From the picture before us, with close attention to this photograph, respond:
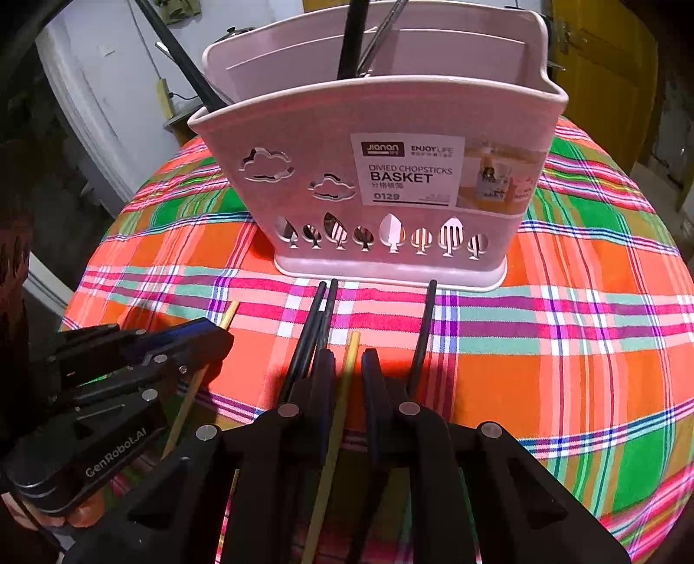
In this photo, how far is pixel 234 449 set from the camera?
6.2cm

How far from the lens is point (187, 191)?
25.4 cm

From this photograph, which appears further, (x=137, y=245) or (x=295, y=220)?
(x=137, y=245)

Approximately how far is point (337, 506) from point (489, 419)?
0.257 ft

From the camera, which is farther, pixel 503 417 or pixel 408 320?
pixel 408 320

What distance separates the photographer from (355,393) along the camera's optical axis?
4.64 inches

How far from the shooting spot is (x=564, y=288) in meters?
0.117

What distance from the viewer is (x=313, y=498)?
0.093 metres

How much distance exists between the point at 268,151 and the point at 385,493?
0.149 meters

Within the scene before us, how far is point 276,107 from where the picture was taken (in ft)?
0.230

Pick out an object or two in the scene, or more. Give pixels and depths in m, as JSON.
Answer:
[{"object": "yellow chopstick", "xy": [349, 360], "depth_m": 0.126}, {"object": "pink basket", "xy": [391, 130], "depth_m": 0.073}]

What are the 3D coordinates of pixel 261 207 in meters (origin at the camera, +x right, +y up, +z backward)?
(-0.041, 0.041, -0.123)

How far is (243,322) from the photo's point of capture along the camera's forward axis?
151 millimetres

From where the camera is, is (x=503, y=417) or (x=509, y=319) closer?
(x=503, y=417)

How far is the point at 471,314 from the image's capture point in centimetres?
12.6

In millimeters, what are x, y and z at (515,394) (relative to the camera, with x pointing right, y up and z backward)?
(80, -48, -100)

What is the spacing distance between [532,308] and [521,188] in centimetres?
7.2
